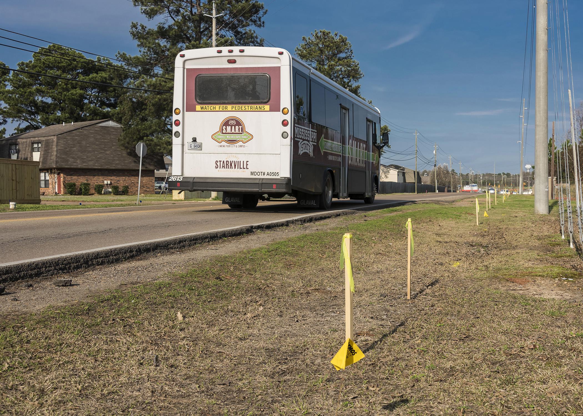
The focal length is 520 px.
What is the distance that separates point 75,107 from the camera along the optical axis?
63.0m

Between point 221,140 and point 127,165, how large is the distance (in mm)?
40910

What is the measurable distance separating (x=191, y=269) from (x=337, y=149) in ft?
37.5

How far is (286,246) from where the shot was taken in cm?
875

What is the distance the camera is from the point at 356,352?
138 inches

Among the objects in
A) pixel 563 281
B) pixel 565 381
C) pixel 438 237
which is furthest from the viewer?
pixel 438 237

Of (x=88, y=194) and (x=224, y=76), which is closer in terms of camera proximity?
(x=224, y=76)

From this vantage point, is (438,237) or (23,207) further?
(23,207)

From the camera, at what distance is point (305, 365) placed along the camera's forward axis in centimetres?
371

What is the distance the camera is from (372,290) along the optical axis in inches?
242

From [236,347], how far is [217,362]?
0.35 m

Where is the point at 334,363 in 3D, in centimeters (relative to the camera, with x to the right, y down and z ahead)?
(28, 103, 342)

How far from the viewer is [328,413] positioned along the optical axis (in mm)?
2963

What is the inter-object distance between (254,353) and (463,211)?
1729 centimetres

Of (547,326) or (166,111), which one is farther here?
(166,111)

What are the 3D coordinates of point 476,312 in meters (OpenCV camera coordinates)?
(1.79, 1.02, 5.02)

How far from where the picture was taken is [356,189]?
19609 millimetres

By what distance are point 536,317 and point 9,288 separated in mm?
5216

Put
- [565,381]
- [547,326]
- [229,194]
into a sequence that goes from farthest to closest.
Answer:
[229,194], [547,326], [565,381]

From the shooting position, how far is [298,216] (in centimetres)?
1344

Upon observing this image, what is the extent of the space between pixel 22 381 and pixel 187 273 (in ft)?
10.2

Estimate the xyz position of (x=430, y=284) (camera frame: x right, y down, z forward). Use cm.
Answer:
(175, 96, 652)

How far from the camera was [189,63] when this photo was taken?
1365cm
